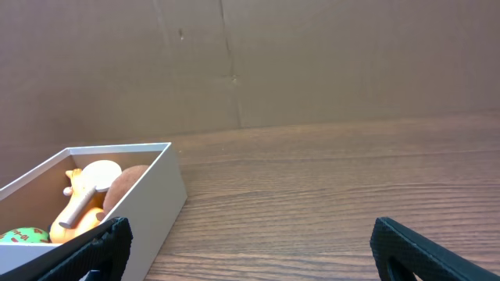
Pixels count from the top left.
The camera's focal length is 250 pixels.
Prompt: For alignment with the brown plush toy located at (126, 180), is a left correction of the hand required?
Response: Yes

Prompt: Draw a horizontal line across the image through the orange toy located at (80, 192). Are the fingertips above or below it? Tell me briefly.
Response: In the image, the fingertips are below the orange toy located at (80, 192).

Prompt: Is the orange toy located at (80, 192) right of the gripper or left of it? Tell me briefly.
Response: I'm going with left.

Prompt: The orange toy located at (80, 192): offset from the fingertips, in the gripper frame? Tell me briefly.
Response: Go 9.0 in left, 5.4 in down and 8.2 in forward.

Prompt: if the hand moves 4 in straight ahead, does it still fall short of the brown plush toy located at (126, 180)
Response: Yes

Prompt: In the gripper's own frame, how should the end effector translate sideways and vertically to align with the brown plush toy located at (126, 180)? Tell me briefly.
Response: Move 6.1 in left and 4.3 in down.

